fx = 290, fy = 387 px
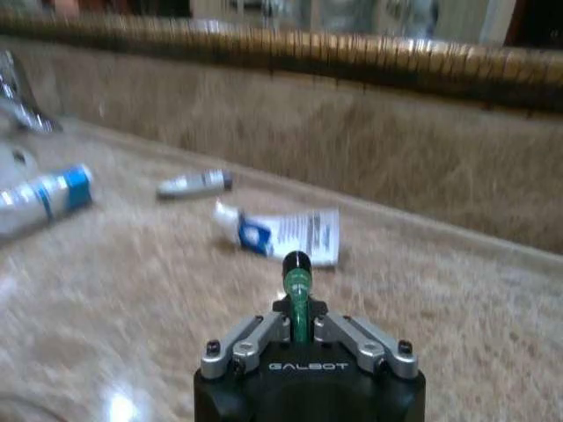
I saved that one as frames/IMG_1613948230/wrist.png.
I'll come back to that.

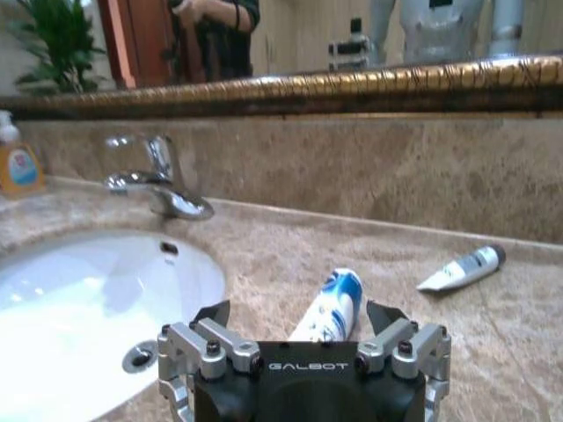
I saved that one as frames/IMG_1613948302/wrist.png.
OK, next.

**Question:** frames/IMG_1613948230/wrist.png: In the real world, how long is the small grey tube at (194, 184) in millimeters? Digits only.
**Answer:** 112

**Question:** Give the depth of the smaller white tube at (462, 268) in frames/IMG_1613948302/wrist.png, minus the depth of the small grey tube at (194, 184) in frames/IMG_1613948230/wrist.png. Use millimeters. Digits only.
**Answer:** -112

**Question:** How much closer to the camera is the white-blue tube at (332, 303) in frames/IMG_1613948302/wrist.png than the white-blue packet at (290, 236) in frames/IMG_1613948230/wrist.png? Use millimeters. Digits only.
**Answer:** 89

